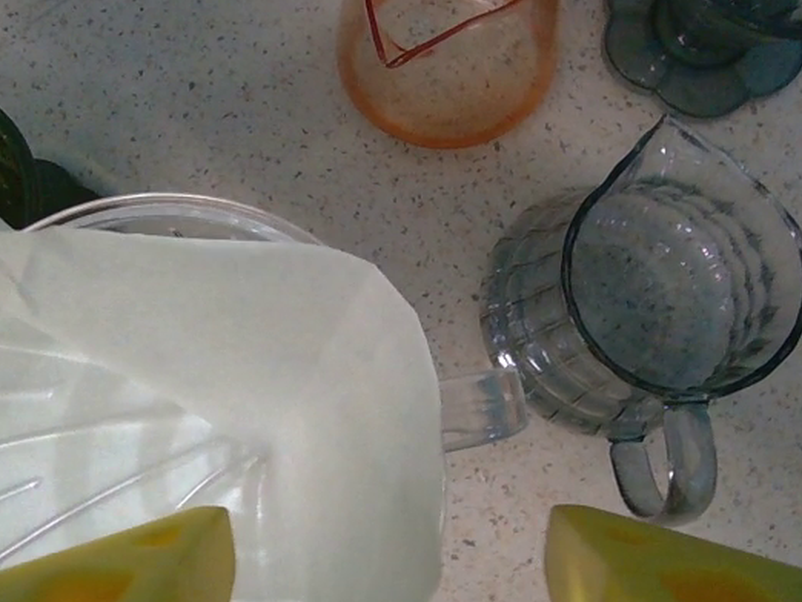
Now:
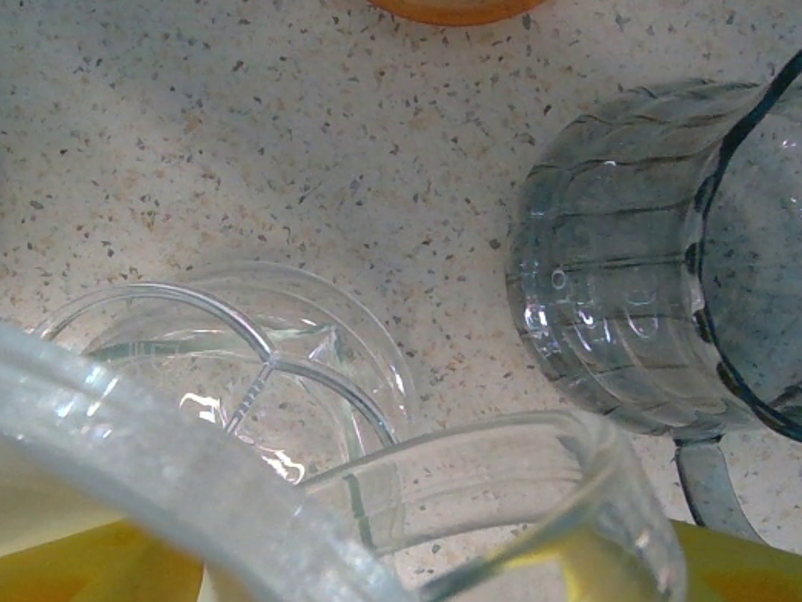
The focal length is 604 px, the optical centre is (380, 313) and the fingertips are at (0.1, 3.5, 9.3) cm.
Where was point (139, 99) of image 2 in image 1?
[230, 195]
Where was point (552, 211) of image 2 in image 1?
[508, 266]
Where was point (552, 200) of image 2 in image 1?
[509, 259]
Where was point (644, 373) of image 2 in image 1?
[565, 369]
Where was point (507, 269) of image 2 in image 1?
[482, 312]
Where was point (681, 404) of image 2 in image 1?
[593, 391]
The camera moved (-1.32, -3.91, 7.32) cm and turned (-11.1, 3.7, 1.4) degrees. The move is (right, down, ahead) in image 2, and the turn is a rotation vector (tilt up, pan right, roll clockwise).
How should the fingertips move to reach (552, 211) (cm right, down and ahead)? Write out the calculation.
In image 1: (508, 266)
Lens distortion: small
With the camera's turn undone = (508, 266) rotated by (11.1, -3.7, -1.4) degrees = (469, 143)
Shift in x = 469 - 552 = -83 px
Pixels from centre = 469 - 380 = 89 px
Depth = (focal length * move right - pixels from centre * move ahead) / shift = (604 * (-1.32) - 89 * 7.32) / (-83) = (-797.28 - 651.48) / (-83) = -1448.76 / (-83) = 17.5 cm
Right of the camera = (x - centre x) * depth / focal length = (552 - 380) * 17.5 / 604 = 5.0 cm
Down from the camera = (y - centre y) * depth / focal length = (211 - 313) * 17.5 / 604 = -3.0 cm
From the fingertips = (right, down, depth) - fingertips = (5.0, -3.0, 17.5) - (0.1, 3.5, 9.3) = (4.9, -6.5, 8.2) cm
Between the fingers? no
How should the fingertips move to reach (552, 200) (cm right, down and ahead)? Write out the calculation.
In image 1: (509, 259)
Lens distortion: small
With the camera's turn undone = (509, 259) rotated by (11.1, -3.7, -1.4) degrees = (470, 136)
Shift in x = 470 - 552 = -82 px
Pixels from centre = 470 - 380 = 90 px
Depth = (focal length * move right - pixels from centre * move ahead) / shift = (604 * (-1.32) - 90 * 7.32) / (-82) = (-797.28 - 658.8) / (-82) = -1456.08 / (-82) = 17.8 cm
Right of the camera = (x - centre x) * depth / focal length = (552 - 380) * 17.8 / 604 = 5.1 cm
Down from the camera = (y - centre y) * depth / focal length = (200 - 313) * 17.8 / 604 = -3.3 cm
From the fingertips = (right, down, depth) - fingertips = (5.1, -3.3, 17.8) - (0.1, 3.5, 9.3) = (5.0, -6.8, 8.5) cm
Between the fingers? no
